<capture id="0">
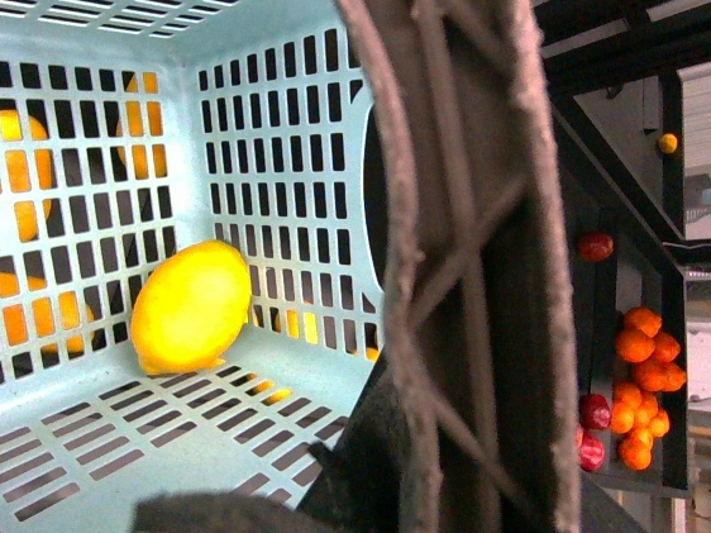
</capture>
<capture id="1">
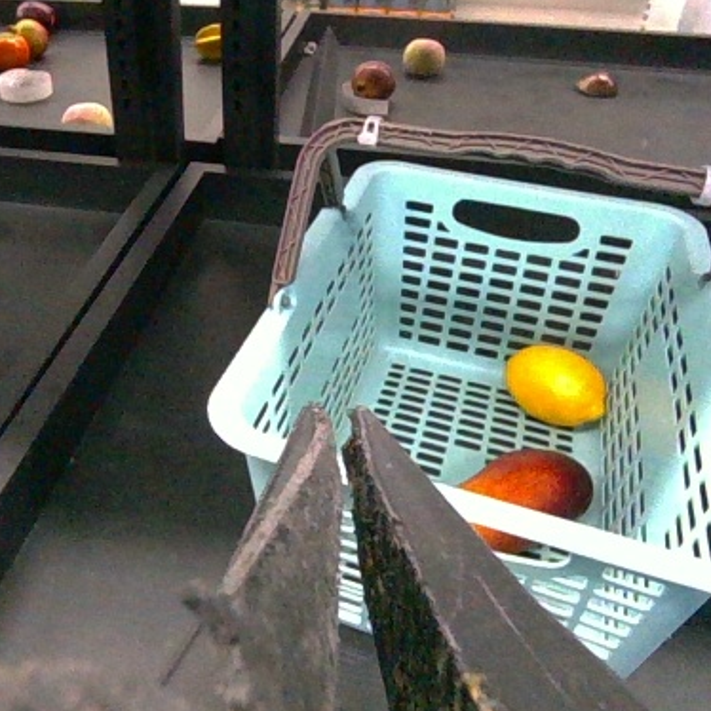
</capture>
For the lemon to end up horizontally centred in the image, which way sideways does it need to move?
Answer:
Left
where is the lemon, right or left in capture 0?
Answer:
Left
